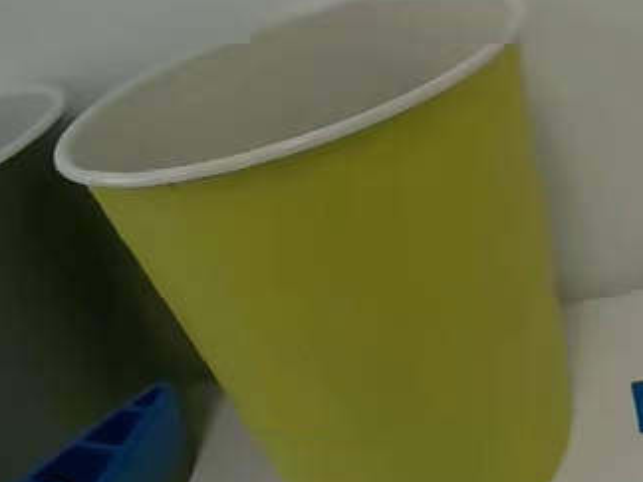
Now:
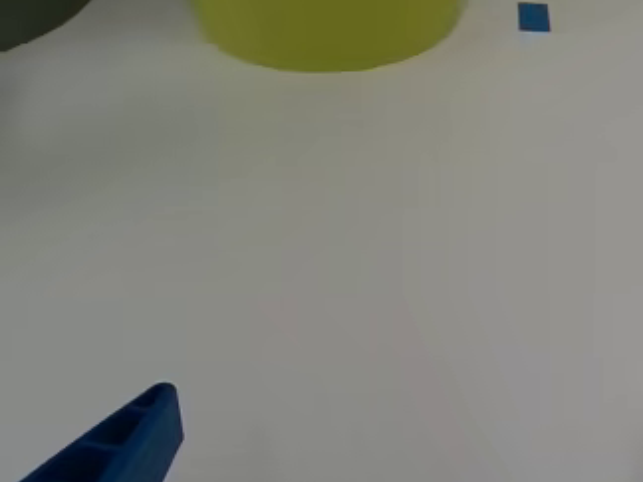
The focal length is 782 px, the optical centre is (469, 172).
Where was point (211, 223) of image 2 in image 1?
out of view
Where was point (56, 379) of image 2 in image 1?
out of view
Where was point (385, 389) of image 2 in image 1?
out of view
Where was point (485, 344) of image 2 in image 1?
out of view
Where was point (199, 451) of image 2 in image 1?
out of view
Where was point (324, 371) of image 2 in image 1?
out of view
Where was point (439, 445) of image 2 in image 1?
out of view
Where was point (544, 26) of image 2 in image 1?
out of view
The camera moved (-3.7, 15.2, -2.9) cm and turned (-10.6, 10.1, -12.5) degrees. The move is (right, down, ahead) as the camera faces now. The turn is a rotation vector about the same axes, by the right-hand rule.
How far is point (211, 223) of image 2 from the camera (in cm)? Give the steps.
In image 1: out of view, so can't triangulate
Depth by eye ≈ 32.1 cm
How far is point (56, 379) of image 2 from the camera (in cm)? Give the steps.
In image 1: out of view, so can't triangulate
Depth by eye ≈ 25.7 cm
